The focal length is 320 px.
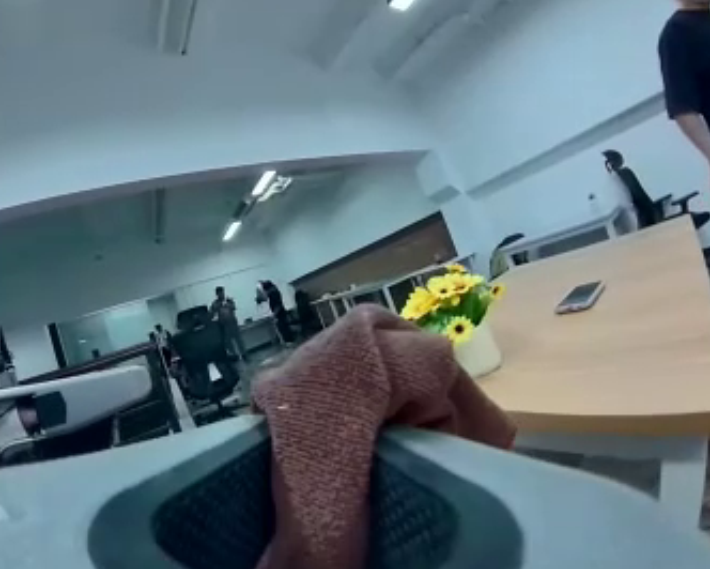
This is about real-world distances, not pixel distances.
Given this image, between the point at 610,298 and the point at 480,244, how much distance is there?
3297 mm

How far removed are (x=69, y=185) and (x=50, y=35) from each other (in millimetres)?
1329

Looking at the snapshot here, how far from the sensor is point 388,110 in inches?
134.21

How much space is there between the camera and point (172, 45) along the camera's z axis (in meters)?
2.047

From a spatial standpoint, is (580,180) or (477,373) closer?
(477,373)

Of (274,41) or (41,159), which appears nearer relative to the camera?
(41,159)

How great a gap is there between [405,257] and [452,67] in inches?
105.58

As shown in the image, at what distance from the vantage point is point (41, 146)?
58.75 inches

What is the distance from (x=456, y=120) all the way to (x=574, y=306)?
3.493 metres

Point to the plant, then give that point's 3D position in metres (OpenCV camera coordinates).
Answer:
[458,309], at (0.175, 0.043, 0.542)

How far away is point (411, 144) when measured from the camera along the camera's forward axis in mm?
3502

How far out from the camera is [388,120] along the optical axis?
3.370 meters

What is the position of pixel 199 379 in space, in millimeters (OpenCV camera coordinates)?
(-1344, 864, 2612)

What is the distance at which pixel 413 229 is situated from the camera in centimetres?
456.5

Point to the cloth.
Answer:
(332, 497)

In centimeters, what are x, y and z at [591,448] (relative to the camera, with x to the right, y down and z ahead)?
(26.4, 18.4, 30.6)

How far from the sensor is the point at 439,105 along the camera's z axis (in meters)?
3.490

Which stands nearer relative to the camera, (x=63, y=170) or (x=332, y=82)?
(x=63, y=170)

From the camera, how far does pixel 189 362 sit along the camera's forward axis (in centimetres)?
256.7
